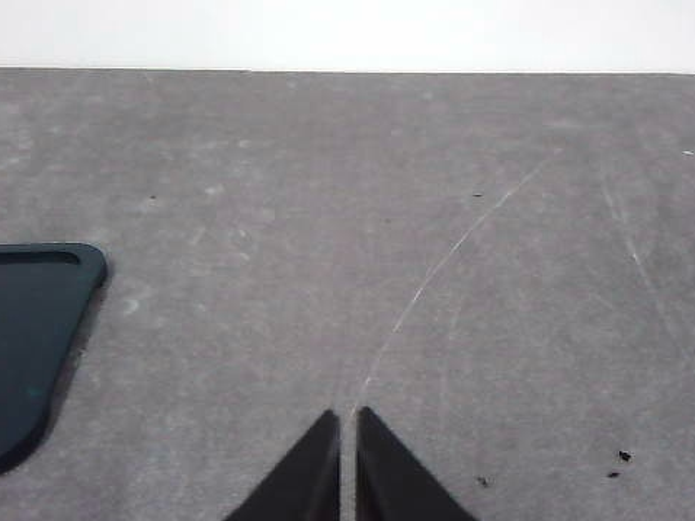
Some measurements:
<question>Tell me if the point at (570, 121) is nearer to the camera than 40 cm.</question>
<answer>No.</answer>
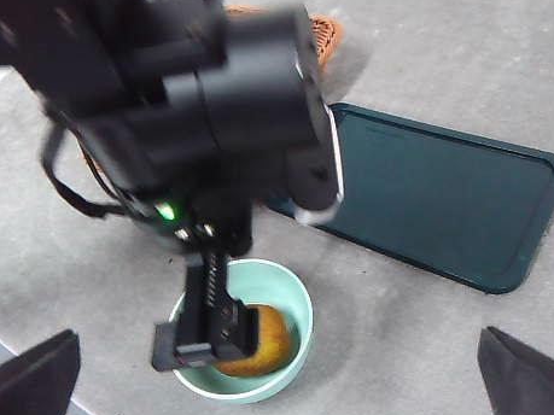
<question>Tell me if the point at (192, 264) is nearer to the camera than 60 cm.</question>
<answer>Yes.</answer>
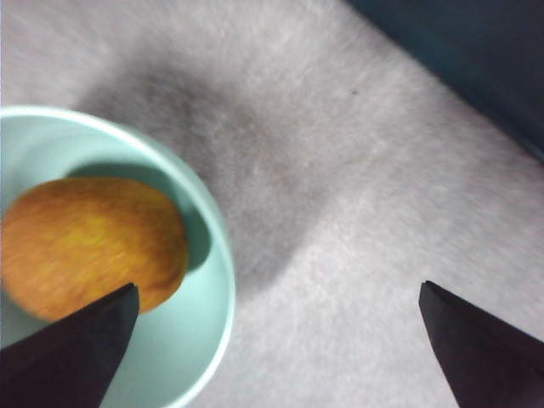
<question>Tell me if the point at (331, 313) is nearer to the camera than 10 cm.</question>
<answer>No.</answer>
